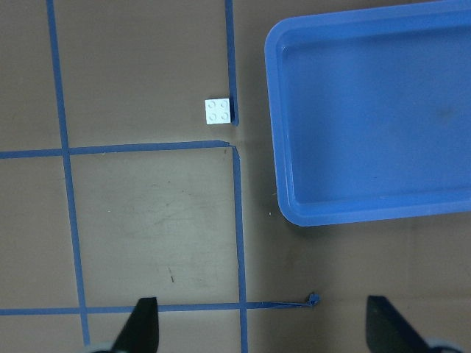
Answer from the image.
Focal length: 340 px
how much do we shift the wrist sideways to center the fingers on the rectangular blue plastic tray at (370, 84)
Round it. Use a full sentence.
Measured left/right from the fingertips, the rectangular blue plastic tray sits 16 cm to the right.
Range to the rectangular blue plastic tray? Round it. Use a full sentence.
The depth at the rectangular blue plastic tray is 46 cm.
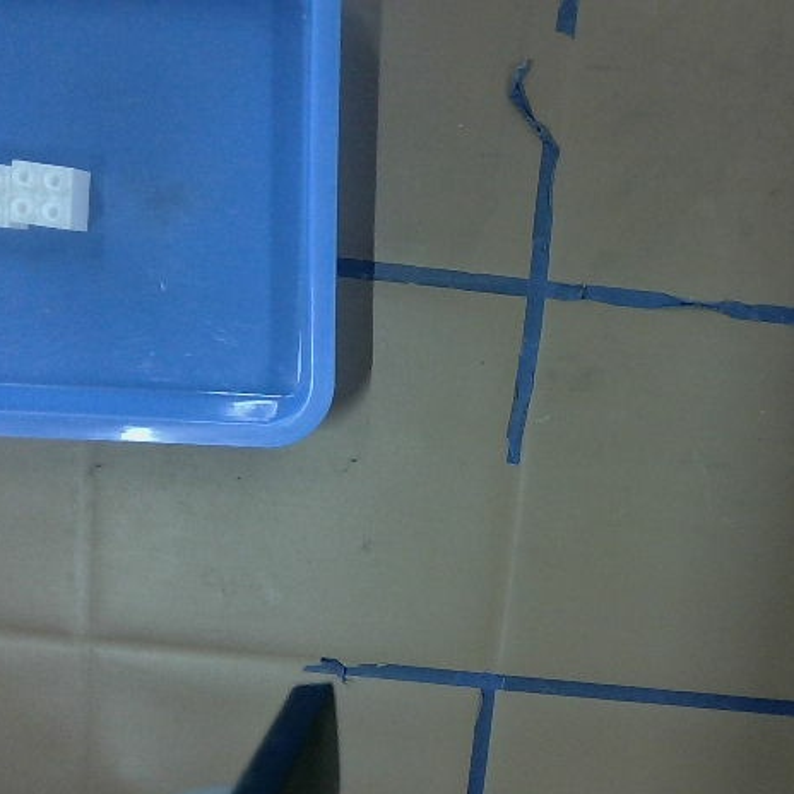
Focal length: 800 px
how much do we shift the wrist sideways to center the fingers on the block at (50, 195)
Round it. Use a full sentence.
Measured left/right from the fingertips, the block at (50, 195) sits 26 cm to the left.
Range to the rectangular blue plastic tray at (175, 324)? Round it. Use a full sentence.
The depth at the rectangular blue plastic tray is 45 cm.
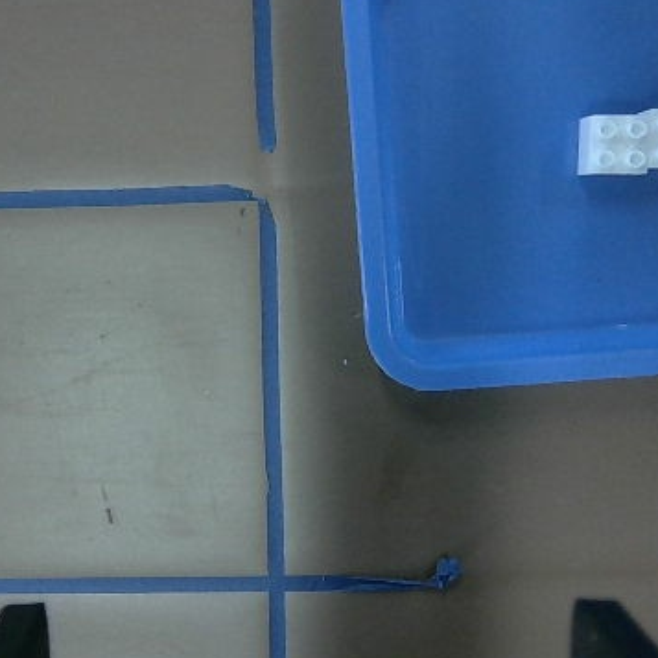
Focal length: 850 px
how much do we shift the wrist sideways to center the fingers on the rectangular blue plastic tray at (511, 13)
Round it. Use a full sentence.
Measured left/right from the fingertips, the rectangular blue plastic tray sits 13 cm to the right.
Range to the rectangular blue plastic tray? Round it. Use a full sentence.
The depth at the rectangular blue plastic tray is 48 cm.
